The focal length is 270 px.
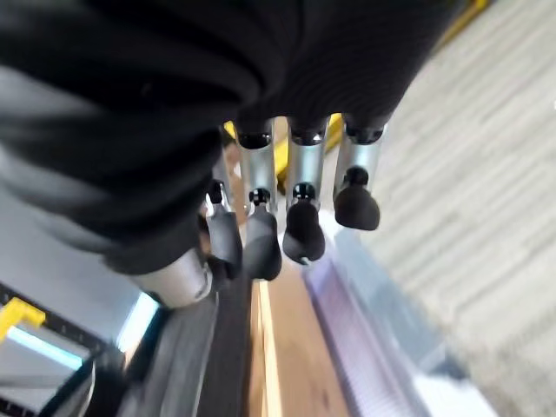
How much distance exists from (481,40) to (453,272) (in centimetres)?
125.7

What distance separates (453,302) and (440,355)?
52.0cm

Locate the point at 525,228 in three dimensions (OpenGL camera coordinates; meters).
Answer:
(0.575, -0.013, -0.609)

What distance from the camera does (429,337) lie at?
201 mm

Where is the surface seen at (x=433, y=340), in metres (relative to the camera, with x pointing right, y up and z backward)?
(0.120, -0.085, -0.199)

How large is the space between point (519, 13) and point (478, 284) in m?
1.383

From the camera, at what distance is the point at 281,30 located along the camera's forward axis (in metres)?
0.064

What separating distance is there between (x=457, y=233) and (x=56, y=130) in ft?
2.804

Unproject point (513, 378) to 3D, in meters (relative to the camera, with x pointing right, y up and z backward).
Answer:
(0.415, -0.262, -0.456)

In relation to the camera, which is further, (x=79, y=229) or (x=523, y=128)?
(x=523, y=128)

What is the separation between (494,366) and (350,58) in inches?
24.96

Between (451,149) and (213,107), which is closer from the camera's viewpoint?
(213,107)

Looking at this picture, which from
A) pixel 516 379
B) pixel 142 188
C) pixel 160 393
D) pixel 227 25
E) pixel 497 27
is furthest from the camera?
pixel 497 27

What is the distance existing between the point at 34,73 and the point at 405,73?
102 millimetres

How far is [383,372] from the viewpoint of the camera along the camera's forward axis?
20.1cm

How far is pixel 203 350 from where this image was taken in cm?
17.4

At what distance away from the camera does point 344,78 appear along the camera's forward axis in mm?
85

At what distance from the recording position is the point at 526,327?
49.2 cm

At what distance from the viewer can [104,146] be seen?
0.207ft

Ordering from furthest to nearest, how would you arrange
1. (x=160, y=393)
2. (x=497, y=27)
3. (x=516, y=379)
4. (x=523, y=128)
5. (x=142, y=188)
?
1. (x=497, y=27)
2. (x=523, y=128)
3. (x=516, y=379)
4. (x=160, y=393)
5. (x=142, y=188)

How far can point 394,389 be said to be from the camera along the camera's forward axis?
7.39 inches

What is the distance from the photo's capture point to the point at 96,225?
9.6 cm

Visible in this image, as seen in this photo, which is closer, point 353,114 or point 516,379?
point 353,114
